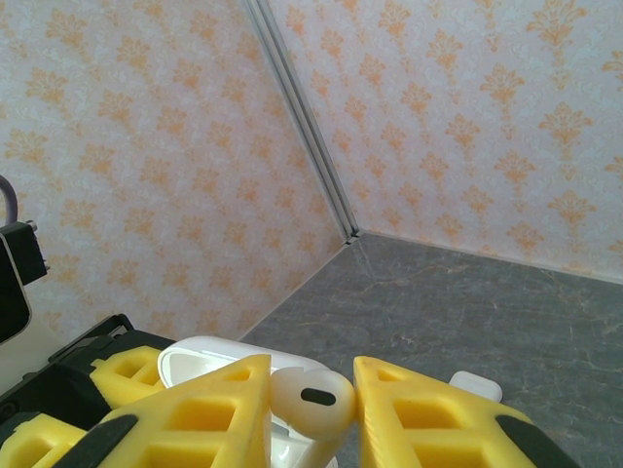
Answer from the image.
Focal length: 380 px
Where along the depth axis is the white earbud at pixel x=311, y=400, counting from the camera, in inches? Roughly is fine. Answer in JSON.
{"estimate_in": 3}
Guess how far point x=296, y=381 is from the lens. Use inches. Roughly is fine. Answer in JSON.
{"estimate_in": 4}
What's the as-the-crow-flies distance from point x=547, y=94 to the white earbud at pixel x=311, y=400, in inches? Roughly is fine. Answer in JSON.
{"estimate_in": 21}
farther from camera: point x=317, y=409 than point x=580, y=196? Answer in JSON.
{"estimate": false}
What's the distance from my viewpoint to point x=198, y=130, in inches? Roughly is fine. Answer in JSON.
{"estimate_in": 28}
